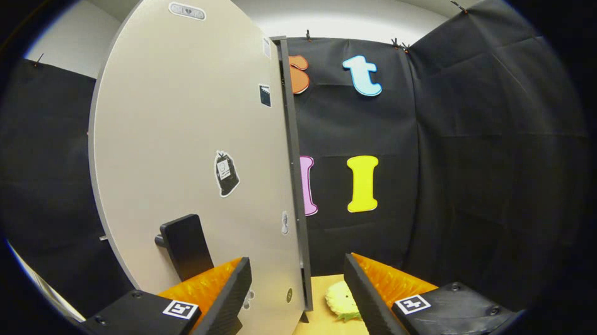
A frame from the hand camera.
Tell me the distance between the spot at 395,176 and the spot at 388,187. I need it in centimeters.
7.4 centimetres
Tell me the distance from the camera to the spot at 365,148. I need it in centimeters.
94.0 centimetres
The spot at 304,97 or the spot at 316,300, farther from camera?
the spot at 304,97
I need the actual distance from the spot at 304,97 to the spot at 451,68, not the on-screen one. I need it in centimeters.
74.1 centimetres
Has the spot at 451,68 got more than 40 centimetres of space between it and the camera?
yes
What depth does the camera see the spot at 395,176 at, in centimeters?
95.2 centimetres
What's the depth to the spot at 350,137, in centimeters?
93.5 centimetres
